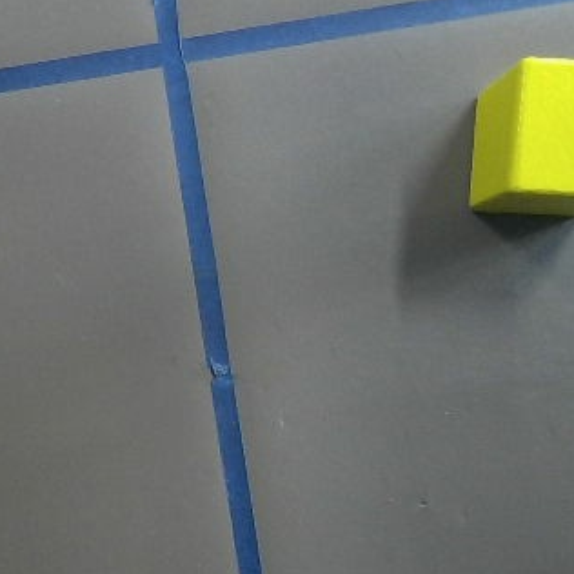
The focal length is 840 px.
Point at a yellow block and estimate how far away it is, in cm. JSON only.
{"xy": [567, 131], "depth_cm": 29.8}
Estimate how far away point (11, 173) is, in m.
0.35
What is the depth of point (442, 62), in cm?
34.5
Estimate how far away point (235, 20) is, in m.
0.34
